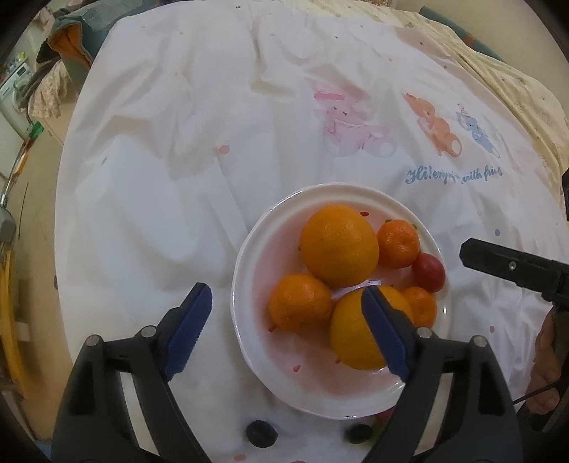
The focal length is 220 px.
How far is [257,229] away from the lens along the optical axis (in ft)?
0.530

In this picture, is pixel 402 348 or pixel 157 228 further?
pixel 157 228

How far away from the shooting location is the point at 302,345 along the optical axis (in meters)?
0.150

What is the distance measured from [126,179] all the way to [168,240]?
0.268 feet

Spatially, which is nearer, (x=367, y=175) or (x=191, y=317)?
(x=191, y=317)

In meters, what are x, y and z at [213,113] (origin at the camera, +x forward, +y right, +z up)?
(0.211, -0.081, 0.128)

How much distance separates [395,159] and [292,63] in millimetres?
218

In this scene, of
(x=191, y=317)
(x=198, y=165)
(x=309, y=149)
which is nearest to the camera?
(x=191, y=317)

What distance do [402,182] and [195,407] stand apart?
29.2 cm

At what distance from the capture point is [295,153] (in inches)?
8.21

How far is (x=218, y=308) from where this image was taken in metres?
0.149

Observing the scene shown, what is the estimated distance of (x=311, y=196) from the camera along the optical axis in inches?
7.20

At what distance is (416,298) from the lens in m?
0.150

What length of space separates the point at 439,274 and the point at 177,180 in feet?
0.828

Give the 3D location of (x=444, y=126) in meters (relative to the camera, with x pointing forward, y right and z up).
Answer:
(0.272, 0.271, 0.175)

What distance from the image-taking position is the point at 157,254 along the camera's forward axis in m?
0.149

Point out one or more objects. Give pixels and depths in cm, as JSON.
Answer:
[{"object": "red round fruit", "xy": [429, 272], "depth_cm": 15.8}, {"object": "white plate", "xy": [245, 285], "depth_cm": 14.6}]

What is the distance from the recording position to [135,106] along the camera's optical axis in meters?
0.184
